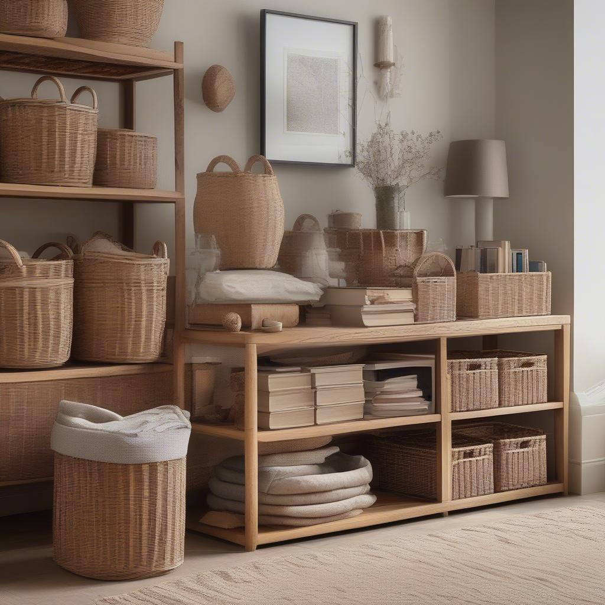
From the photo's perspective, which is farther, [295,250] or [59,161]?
[295,250]

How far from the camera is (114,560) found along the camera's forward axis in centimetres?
267

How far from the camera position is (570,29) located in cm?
394

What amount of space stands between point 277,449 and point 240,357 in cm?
35

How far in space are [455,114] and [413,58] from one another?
1.09 ft

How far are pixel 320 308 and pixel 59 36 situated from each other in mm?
1295

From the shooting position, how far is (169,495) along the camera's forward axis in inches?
107

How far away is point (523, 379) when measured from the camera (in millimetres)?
3729

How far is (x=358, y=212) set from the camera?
3861mm

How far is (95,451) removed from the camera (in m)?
2.66

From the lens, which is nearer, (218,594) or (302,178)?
(218,594)

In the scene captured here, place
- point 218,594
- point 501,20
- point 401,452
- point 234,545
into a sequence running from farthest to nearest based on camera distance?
point 501,20, point 401,452, point 234,545, point 218,594

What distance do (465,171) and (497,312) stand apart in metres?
0.66

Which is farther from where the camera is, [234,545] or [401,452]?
[401,452]

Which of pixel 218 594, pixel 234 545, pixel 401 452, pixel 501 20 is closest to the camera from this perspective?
pixel 218 594

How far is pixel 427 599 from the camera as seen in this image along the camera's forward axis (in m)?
2.55

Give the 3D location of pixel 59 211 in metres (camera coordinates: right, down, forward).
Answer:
(-0.85, -0.32, 3.26)

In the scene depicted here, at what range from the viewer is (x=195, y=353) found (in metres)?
3.27

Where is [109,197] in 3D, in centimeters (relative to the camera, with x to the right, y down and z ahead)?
(-62, -34, 300)

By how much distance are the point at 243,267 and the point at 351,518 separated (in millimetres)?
955

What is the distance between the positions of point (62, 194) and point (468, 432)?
196 centimetres

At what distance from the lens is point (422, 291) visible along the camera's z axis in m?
3.42

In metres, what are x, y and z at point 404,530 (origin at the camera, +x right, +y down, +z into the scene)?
(0.36, 0.81, 3.29)
